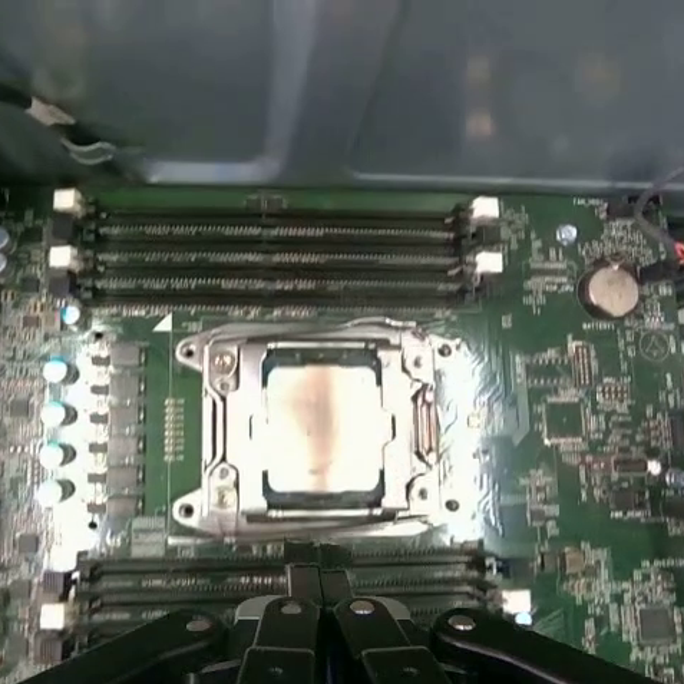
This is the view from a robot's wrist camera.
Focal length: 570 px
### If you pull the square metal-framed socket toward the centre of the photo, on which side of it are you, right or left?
right

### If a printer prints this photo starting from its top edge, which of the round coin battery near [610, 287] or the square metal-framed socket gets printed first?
the round coin battery

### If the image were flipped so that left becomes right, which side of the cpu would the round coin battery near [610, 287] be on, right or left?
left

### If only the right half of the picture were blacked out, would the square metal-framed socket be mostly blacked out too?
no

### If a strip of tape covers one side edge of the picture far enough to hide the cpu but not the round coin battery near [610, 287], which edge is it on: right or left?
left

